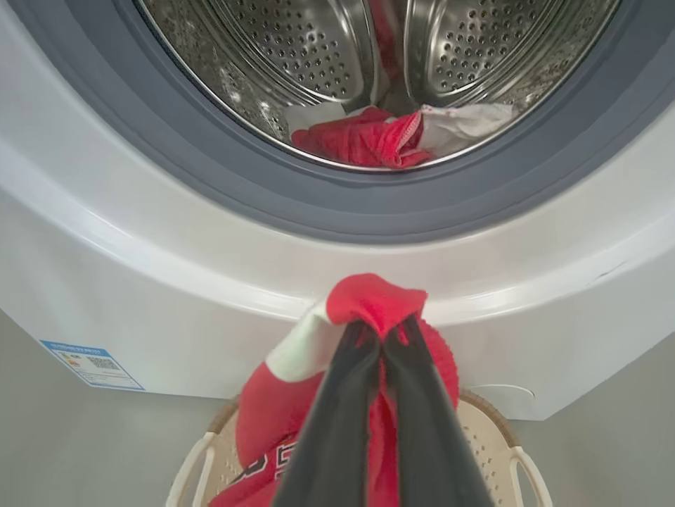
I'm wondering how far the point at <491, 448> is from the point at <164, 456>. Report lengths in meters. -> 0.382 meters.
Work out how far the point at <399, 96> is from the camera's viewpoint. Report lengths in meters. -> 0.534 meters.
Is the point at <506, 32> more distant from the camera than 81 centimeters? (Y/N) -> N.
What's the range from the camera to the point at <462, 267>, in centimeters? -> 26.1 centimeters.
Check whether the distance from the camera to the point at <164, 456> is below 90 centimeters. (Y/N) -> Y.
